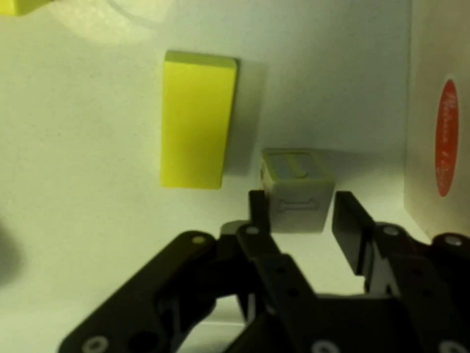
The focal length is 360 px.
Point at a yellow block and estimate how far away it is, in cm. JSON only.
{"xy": [199, 118], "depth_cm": 15.2}
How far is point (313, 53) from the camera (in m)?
0.154
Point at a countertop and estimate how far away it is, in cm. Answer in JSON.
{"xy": [36, 177], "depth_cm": 17.6}
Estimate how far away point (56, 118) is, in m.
0.160
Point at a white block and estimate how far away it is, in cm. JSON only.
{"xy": [299, 181], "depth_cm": 15.4}
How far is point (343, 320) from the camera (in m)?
0.086
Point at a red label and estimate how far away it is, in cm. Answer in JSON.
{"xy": [447, 134], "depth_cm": 14.2}
